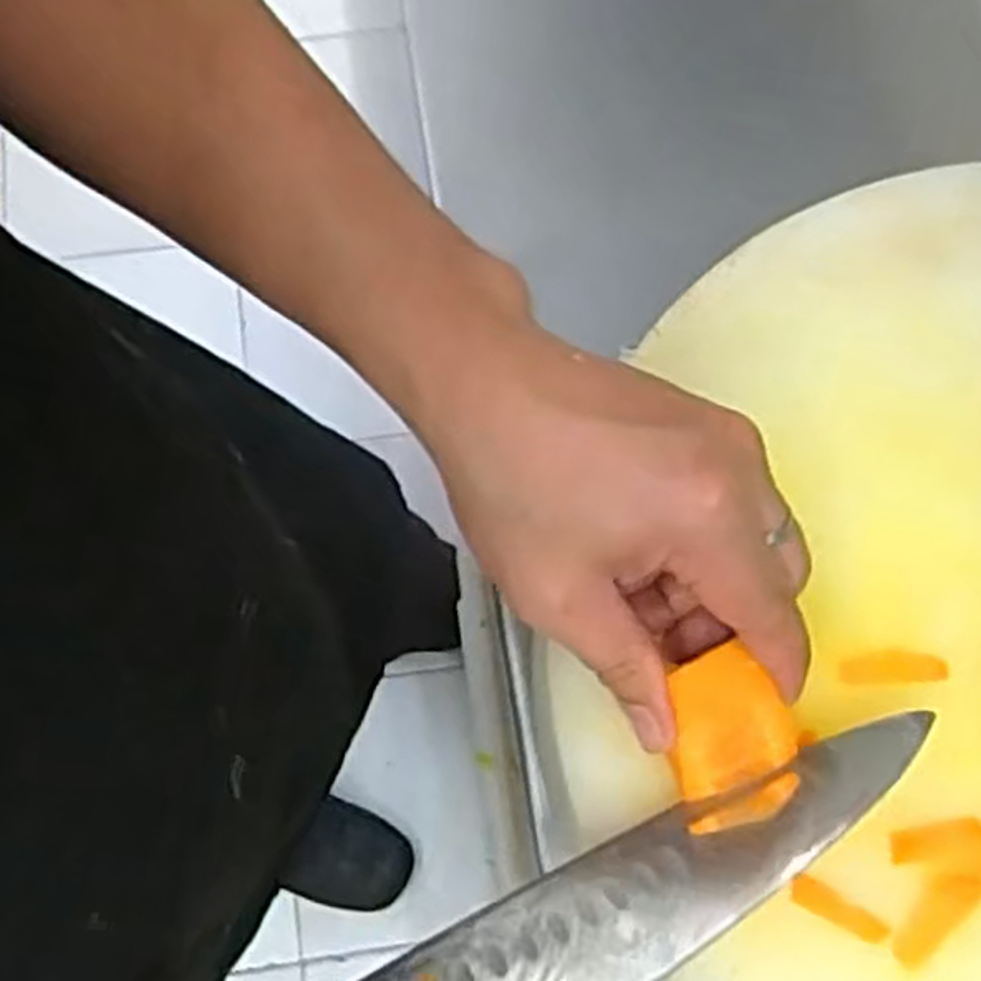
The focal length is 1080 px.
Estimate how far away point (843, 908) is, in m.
0.338
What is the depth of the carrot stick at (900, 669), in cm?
36.5
